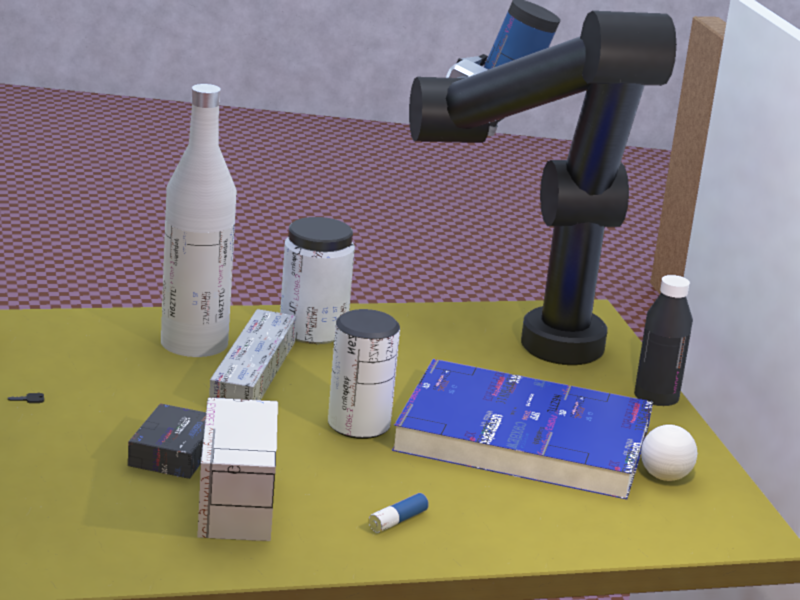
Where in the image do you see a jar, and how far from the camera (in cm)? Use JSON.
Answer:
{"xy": [317, 276], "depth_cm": 198.8}

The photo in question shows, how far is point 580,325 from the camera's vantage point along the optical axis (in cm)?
204.0

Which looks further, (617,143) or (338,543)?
(617,143)

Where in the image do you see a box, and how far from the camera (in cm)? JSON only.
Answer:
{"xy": [169, 441], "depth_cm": 173.4}

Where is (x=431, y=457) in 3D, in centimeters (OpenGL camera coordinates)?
(3.2, -16.1, -180.9)

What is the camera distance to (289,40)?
514.5 cm

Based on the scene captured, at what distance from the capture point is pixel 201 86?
1889mm

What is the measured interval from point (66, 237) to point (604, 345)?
2.41 metres

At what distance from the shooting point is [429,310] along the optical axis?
214.4 centimetres

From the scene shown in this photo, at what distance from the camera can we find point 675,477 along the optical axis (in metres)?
1.79

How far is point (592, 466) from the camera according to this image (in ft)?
5.79

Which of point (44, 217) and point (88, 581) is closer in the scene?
point (88, 581)

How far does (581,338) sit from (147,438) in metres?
0.55

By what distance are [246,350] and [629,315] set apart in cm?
228.8

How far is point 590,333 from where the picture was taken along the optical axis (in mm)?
2040

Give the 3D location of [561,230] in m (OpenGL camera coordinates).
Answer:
(0.183, 0.079, -2.000)

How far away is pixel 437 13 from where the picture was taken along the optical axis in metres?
5.09

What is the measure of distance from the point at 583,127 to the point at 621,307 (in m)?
2.25

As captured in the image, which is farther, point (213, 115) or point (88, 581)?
point (213, 115)
